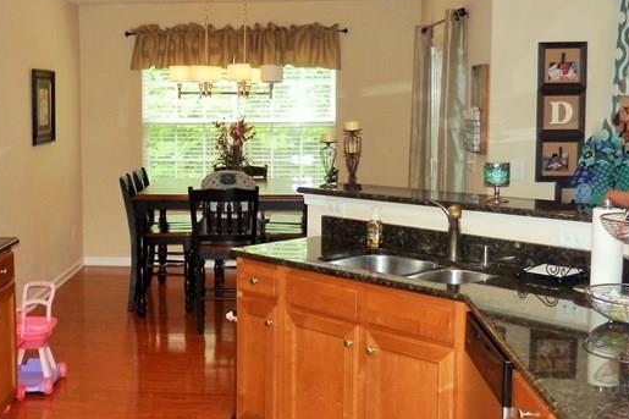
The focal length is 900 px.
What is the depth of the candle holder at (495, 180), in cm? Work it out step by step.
Endpoints: (497, 162), (497, 204)
Actual size ≈ 19.2 cm
Size in the image = 204 - 162 = 42 px
Distance = focal length * actual size / size in the image = 900 * 19.2 / 42 = 411.4 cm
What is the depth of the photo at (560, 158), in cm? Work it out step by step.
Endpoints: (536, 160), (578, 160)
Actual size ≈ 24.1 cm
Size in the image = 578 - 536 = 42 px
Distance = focal length * actual size / size in the image = 900 * 24.1 / 42 = 516.4 cm
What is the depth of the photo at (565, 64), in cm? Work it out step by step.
Endpoints: (538, 64), (586, 64)
Actual size ≈ 27.3 cm
Size in the image = 586 - 538 = 48 px
Distance = focal length * actual size / size in the image = 900 * 27.3 / 48 = 511.9 cm
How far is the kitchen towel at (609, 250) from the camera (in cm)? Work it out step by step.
Endpoints: (608, 208), (606, 284)
Actual size ≈ 28.1 cm
Size in the image = sqrt((608 - 606)^2 + (284 - 208)^2) = 76 px
Distance = focal length * actual size / size in the image = 900 * 28.1 / 76 = 332.8 cm
